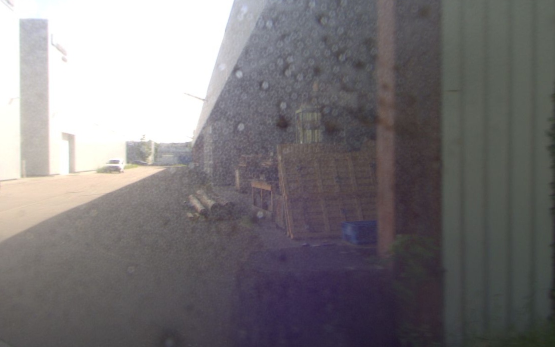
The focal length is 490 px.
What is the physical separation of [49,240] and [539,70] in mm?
8774

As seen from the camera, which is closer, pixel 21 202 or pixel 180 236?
pixel 180 236

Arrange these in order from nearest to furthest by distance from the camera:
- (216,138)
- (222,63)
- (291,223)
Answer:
(291,223) < (222,63) < (216,138)

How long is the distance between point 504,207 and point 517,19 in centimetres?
127

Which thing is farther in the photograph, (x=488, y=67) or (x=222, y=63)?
(x=222, y=63)

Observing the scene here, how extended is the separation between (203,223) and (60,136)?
142 feet

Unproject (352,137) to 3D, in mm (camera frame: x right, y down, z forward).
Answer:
(1778, -835, 12025)

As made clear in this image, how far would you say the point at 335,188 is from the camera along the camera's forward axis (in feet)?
29.9

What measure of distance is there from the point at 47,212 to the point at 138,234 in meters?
6.10

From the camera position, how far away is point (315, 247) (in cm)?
795

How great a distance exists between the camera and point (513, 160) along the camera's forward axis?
3.60 m

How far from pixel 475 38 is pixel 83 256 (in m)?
6.58

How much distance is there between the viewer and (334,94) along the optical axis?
37.2 ft

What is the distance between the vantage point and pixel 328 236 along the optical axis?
340 inches

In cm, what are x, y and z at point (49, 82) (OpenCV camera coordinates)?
(-2183, -833, 4529)

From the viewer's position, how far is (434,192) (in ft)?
11.6

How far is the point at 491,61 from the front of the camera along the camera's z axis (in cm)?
354

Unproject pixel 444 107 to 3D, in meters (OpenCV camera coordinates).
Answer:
(1.13, -0.44, 3.43)

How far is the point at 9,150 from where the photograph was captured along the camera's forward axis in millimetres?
34608

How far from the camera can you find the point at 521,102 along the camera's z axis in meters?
3.57

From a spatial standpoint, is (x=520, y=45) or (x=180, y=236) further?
(x=180, y=236)

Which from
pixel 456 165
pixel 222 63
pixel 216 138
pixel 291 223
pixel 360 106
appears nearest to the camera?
pixel 456 165

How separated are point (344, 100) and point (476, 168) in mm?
8012
